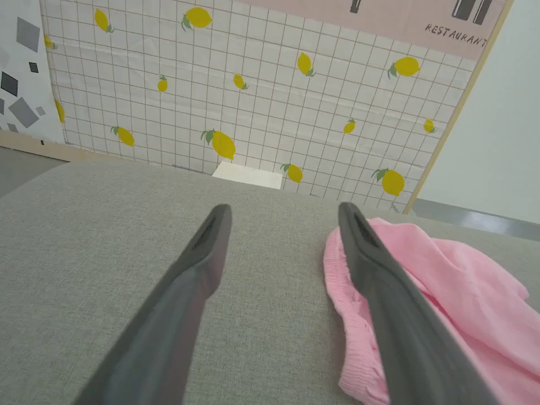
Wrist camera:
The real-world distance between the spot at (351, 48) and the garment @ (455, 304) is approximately 27.9 inches.
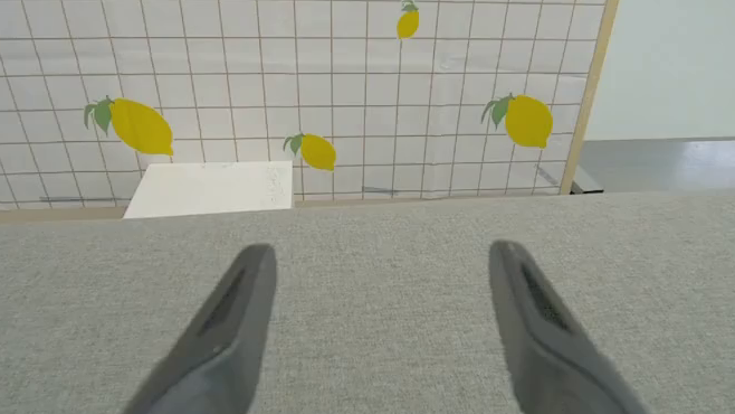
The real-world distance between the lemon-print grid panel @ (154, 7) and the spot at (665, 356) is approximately 27.6 inches.
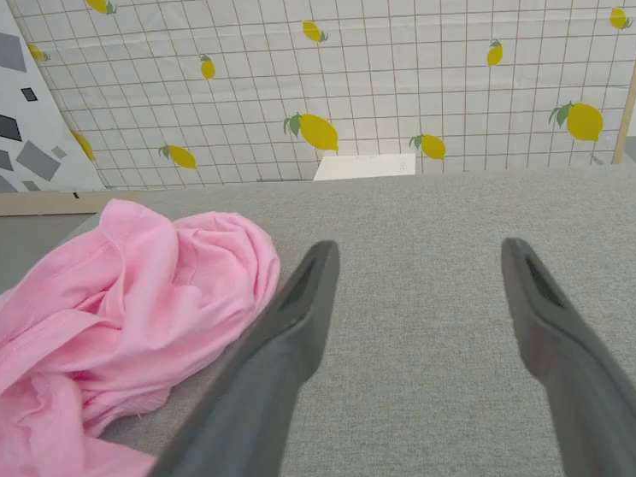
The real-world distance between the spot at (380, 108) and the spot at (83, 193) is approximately 32.0 inches.
